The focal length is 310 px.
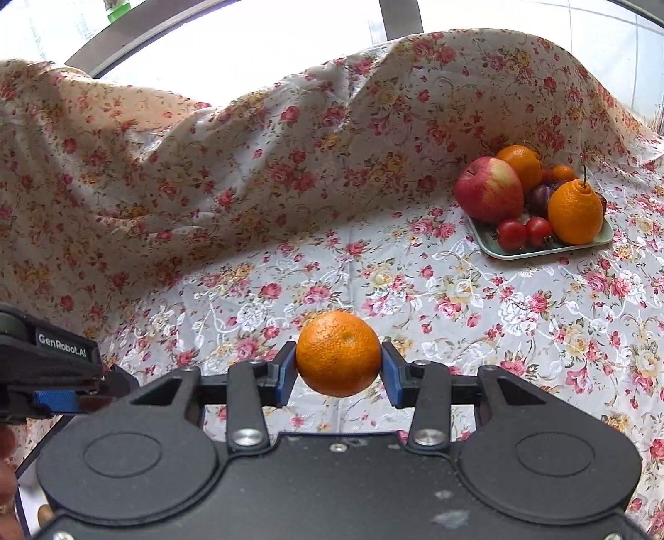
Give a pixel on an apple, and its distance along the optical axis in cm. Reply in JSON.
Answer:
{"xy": [490, 195], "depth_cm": 28.0}

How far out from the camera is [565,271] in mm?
260

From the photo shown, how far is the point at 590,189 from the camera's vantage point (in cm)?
23.6

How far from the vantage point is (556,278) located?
0.258 m

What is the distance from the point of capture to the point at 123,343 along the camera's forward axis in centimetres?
34.3

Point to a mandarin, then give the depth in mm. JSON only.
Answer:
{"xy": [338, 353], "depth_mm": 115}

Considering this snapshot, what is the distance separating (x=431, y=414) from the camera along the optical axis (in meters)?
0.064

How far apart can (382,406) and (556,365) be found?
0.150 metres

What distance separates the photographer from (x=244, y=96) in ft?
1.110

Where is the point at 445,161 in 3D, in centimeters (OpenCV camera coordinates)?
(13.4, -14.1, 36.3)

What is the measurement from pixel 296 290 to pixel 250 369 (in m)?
0.245

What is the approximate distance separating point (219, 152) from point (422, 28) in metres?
0.393

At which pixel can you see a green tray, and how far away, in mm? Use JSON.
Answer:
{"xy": [540, 251], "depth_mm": 271}

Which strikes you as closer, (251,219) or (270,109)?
(270,109)

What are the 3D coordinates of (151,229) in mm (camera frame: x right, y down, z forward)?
(-264, -59, 371)

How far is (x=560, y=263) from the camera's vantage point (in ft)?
0.882

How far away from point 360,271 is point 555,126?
13.69 inches

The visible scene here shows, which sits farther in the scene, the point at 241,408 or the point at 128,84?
the point at 128,84

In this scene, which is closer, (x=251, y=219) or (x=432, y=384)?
(x=432, y=384)

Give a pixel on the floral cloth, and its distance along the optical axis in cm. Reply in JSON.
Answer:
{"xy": [291, 208], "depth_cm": 39.4}

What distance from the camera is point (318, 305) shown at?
310mm
